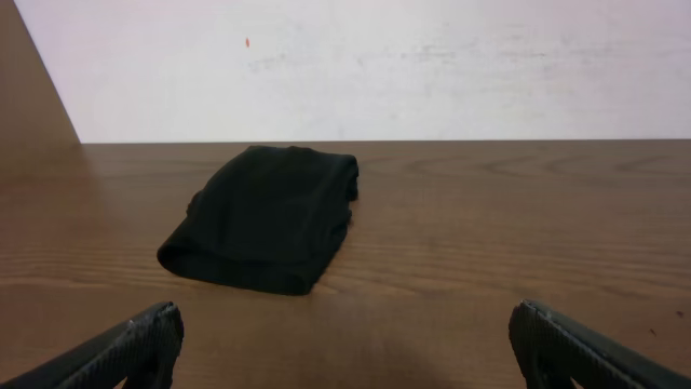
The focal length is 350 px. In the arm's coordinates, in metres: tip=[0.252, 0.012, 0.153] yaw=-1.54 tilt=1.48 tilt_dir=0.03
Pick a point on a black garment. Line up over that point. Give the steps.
Black garment: at (255, 241)
Going straight down, the gripper lands: below the image
Gap right in the image ≈ -0.091 m
Gap up in the image ≈ 0.201 m
Image right, in the arm's axes = (cos(yaw), sin(yaw)) = (cos(-1.54), sin(-1.54)) = (0.031, -1.000)
Image up, in the arm's axes = (-sin(yaw), cos(yaw)) = (1.000, 0.031)
Move = gap right · image right + gap up · image up = -0.091 · (0.031, -1.000) + 0.201 · (1.000, 0.031) = (0.198, 0.097) m
Goal = tip + move = (0.252, 0.012) + (0.198, 0.097) = (0.450, 0.109) m
Length of the move = √(0.198² + 0.097²) = 0.220 m
Lined up before moving (within 0.02 m)? 0.220 ≥ 0.02, so no
